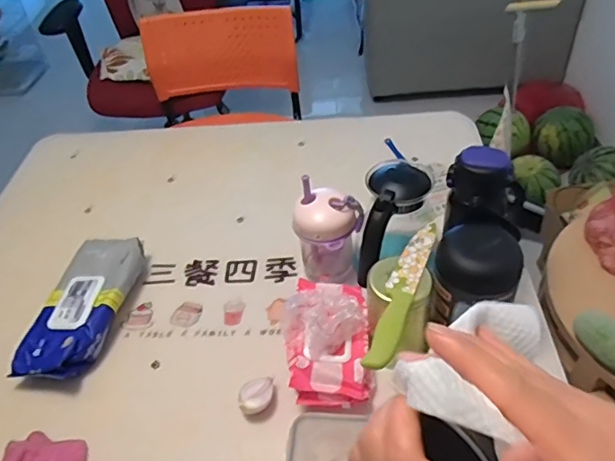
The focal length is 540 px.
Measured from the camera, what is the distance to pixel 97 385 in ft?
2.53

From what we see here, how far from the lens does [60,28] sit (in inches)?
69.36

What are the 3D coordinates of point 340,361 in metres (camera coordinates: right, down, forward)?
(0.044, 0.175, 0.713)

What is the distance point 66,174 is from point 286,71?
0.78 metres

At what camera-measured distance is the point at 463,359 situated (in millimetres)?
230

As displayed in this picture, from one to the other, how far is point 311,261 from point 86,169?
604 mm

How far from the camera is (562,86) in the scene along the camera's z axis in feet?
7.95

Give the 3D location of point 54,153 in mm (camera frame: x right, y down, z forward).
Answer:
(-587, -178, 1244)

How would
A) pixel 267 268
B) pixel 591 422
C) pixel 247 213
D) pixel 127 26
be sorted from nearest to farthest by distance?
pixel 591 422 < pixel 267 268 < pixel 247 213 < pixel 127 26

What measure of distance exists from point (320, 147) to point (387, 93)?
1555 millimetres

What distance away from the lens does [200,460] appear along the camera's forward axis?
0.68m

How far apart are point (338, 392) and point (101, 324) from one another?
0.36 m

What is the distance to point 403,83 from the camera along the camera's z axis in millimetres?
2519

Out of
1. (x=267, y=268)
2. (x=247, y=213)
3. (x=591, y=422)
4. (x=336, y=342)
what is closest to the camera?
(x=591, y=422)

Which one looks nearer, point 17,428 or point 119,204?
point 17,428

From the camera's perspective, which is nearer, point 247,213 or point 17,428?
point 17,428

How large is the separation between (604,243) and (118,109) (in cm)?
150.9

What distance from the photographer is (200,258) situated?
3.092 ft

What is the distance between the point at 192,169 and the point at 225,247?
0.27 metres

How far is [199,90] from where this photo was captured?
1.71 meters

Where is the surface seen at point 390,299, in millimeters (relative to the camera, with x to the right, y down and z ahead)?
(101, 84, 657)

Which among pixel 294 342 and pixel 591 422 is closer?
pixel 591 422

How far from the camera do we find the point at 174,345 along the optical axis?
2.655ft
